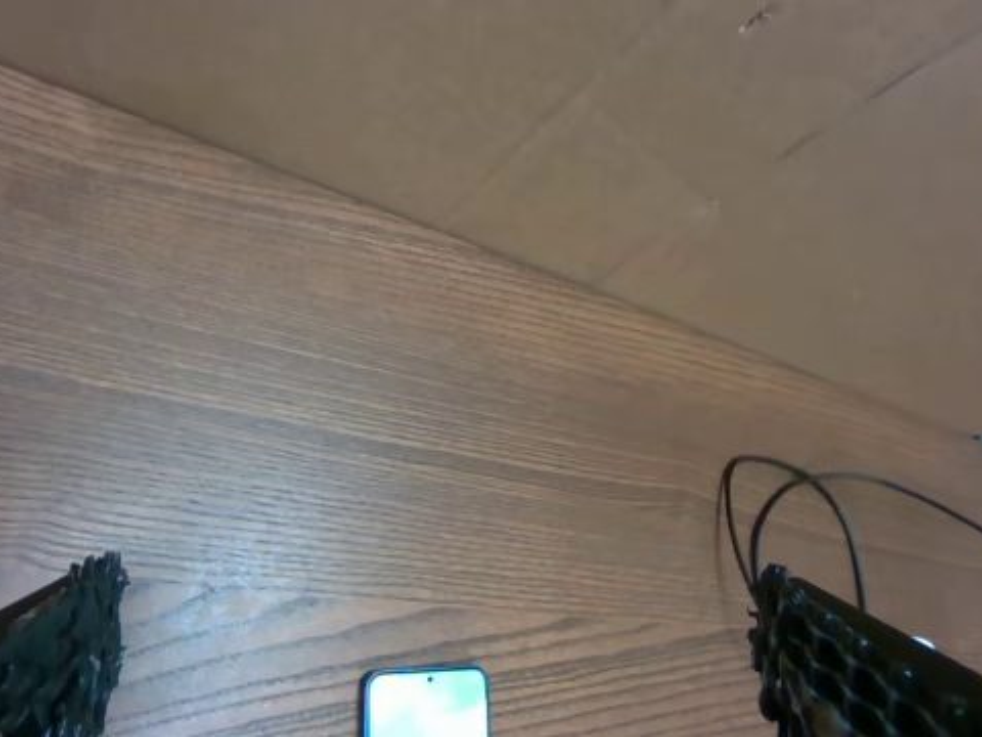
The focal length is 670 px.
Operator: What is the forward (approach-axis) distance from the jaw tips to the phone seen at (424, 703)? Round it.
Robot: About 17 cm.
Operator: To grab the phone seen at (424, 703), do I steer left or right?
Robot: Should be left.
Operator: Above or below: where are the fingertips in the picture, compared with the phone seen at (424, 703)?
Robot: The fingertips appear above the phone seen at (424, 703) in the picture.
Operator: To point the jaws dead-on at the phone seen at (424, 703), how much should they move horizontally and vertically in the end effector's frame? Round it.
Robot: Move the gripper 1 cm left and 24 cm down.
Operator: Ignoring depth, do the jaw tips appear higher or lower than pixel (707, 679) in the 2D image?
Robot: The jaw tips are higher in the 2D image.
